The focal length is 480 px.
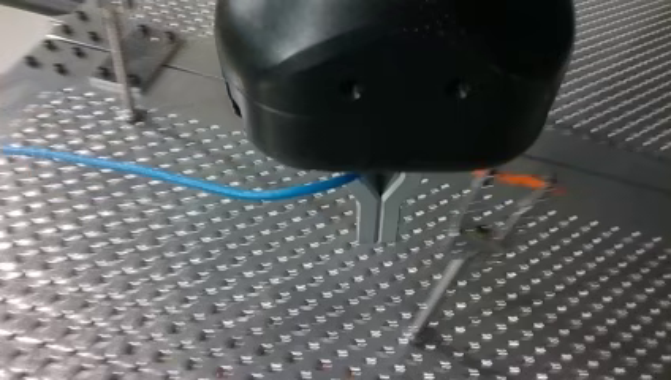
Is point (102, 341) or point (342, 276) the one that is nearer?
point (102, 341)

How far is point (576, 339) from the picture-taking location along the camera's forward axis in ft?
1.187

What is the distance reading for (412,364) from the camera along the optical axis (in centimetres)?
32.8

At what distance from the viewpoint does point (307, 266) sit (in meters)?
0.366

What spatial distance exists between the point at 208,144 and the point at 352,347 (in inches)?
8.62

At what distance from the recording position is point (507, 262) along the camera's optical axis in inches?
15.64

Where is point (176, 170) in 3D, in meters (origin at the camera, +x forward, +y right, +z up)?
(0.404, -0.137, 0.025)

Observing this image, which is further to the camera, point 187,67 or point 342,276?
point 187,67

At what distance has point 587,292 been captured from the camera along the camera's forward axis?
391 millimetres

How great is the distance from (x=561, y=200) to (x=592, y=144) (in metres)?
0.102

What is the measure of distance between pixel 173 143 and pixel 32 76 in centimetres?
15.7

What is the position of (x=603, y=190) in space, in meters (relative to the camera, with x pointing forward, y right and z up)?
(0.470, 0.257, 0.009)

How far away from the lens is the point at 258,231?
14.85 inches

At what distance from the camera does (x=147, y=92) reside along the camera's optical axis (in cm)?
46.0

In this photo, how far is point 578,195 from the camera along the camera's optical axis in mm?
461

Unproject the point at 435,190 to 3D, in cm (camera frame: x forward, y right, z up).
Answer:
(43.6, 8.8, 0.9)

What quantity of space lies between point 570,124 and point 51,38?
1.805ft

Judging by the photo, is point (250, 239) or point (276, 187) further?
point (276, 187)

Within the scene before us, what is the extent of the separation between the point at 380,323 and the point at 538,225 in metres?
0.183

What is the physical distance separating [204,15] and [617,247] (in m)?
0.492

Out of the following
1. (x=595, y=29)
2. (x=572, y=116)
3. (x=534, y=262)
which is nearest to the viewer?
(x=534, y=262)

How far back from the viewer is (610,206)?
0.457 metres

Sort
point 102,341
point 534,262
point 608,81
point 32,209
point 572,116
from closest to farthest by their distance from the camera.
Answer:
point 102,341 < point 32,209 < point 534,262 < point 572,116 < point 608,81
